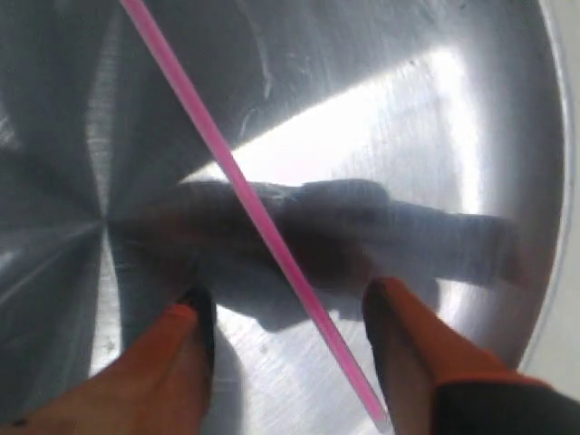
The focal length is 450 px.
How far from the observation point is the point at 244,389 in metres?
0.142

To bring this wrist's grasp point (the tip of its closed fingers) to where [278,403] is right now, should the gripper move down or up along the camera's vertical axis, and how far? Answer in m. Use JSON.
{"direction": "down", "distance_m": 0.032}

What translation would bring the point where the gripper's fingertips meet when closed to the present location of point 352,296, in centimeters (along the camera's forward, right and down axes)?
(2.0, 1.9, -0.3)

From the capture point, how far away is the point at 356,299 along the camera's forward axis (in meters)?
0.140

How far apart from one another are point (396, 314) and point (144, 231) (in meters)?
0.073

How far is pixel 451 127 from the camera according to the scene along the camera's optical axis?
13.4 centimetres

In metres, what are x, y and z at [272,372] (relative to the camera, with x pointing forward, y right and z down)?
(0.142, -0.005, 0.055)

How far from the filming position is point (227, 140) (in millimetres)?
127

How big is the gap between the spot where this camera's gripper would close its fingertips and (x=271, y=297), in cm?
1.9

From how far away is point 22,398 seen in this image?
5.22 inches

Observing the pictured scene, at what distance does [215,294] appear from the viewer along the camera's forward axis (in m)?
0.135

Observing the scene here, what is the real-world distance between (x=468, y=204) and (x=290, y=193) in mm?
56

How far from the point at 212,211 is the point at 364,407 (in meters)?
0.082

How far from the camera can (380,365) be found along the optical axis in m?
0.106

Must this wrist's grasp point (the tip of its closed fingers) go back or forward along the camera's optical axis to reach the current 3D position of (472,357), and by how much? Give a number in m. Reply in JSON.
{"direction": "back", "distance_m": 0.037}

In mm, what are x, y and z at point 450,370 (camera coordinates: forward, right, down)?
(78, 28, 30)

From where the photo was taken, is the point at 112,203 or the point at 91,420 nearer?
the point at 91,420

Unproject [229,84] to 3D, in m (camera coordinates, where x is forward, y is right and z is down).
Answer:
(0.124, -0.016, -0.032)

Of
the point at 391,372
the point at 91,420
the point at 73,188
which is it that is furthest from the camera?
the point at 73,188

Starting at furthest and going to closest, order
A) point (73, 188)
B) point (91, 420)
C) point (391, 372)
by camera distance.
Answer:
point (73, 188) > point (391, 372) > point (91, 420)

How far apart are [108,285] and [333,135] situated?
3.09 inches

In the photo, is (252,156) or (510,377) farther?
(252,156)

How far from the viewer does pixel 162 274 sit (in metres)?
0.132

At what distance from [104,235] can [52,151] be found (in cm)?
2.6

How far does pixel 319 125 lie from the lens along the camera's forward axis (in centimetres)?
13.0

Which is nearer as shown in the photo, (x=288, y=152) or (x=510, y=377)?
(x=510, y=377)
